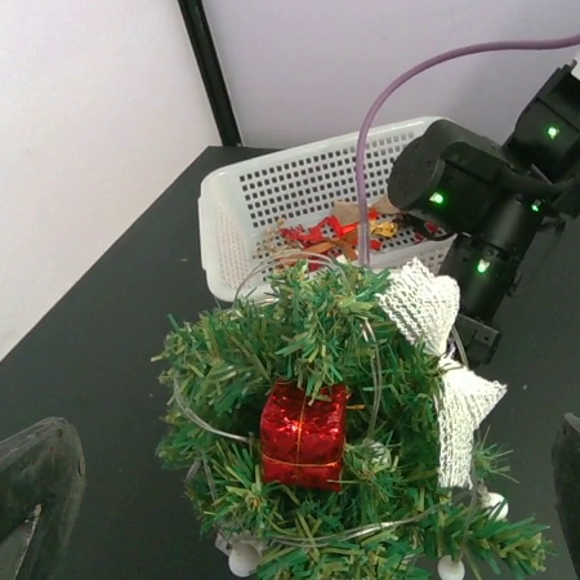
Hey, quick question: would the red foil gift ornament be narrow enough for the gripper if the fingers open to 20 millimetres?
no
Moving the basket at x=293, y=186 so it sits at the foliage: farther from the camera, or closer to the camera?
closer
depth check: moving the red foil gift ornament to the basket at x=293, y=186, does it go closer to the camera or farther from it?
farther
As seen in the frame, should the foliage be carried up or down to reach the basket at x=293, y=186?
up
